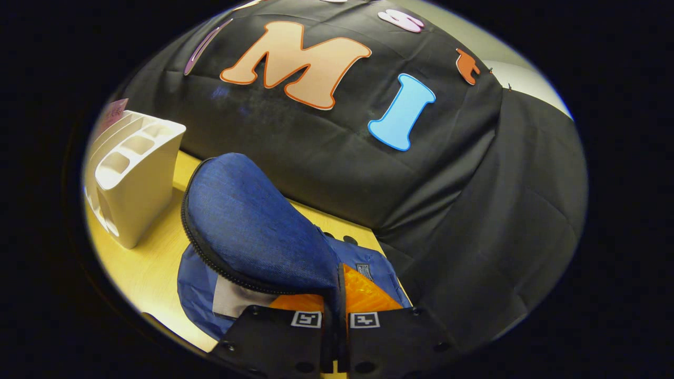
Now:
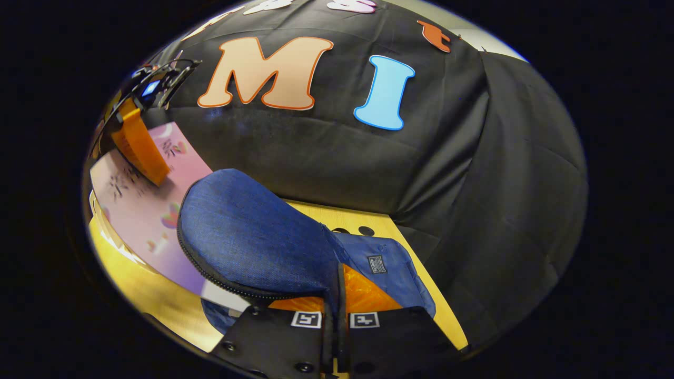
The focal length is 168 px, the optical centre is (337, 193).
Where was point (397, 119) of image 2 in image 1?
[406, 140]
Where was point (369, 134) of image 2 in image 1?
[376, 148]
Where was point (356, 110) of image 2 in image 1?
[370, 123]
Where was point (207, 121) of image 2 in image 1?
[221, 96]
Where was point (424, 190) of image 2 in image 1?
[410, 212]
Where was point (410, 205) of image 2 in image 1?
[394, 223]
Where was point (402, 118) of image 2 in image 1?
[410, 140]
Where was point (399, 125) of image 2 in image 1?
[405, 146]
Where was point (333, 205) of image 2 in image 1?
[322, 209]
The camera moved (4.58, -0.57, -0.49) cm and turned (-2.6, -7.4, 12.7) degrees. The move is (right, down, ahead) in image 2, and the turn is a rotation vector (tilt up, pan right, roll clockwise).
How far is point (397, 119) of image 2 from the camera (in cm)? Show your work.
In image 1: (406, 140)
Lens distortion: too large to triangulate
Depth by eye ~ 46.9 cm
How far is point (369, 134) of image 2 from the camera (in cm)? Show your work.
In image 1: (376, 148)
Lens distortion: too large to triangulate
Depth by eye ~ 48.3 cm
